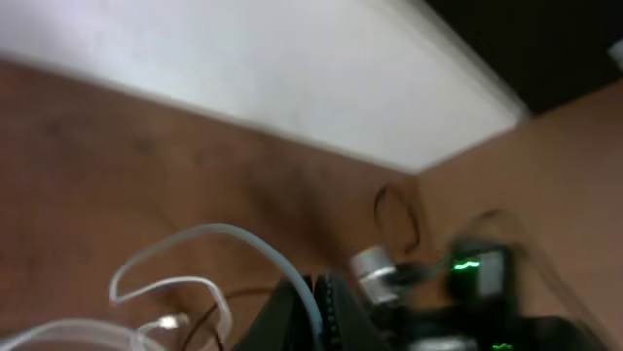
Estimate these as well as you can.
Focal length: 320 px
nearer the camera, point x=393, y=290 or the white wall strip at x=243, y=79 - point x=393, y=290
